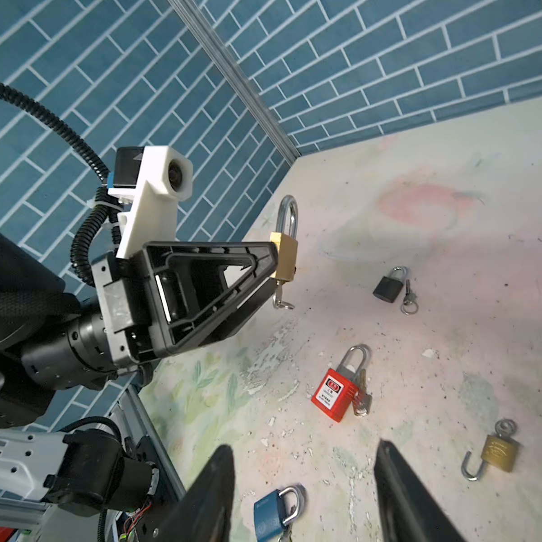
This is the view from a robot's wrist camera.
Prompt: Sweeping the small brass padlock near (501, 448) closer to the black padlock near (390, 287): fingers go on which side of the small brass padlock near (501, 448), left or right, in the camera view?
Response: Right

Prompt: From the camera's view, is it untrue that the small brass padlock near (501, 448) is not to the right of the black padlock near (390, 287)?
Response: Yes

